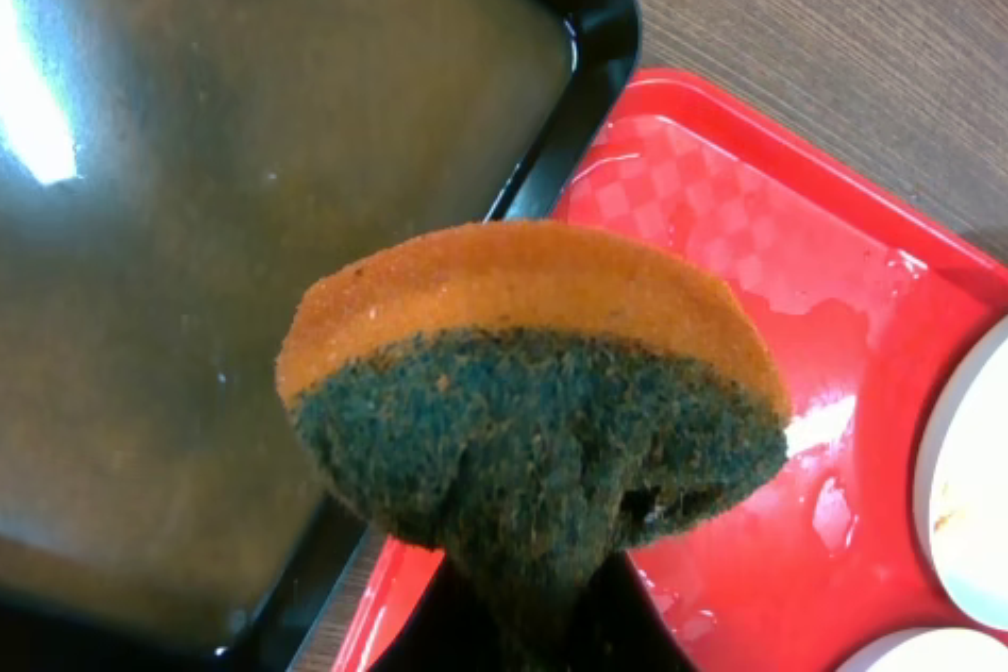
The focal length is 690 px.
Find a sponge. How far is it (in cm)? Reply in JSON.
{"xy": [528, 383], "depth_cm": 6.6}
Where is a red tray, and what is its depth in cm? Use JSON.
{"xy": [872, 296], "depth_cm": 31.4}
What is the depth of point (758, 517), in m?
0.31
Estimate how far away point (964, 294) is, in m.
0.33
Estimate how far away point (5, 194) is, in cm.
19.8
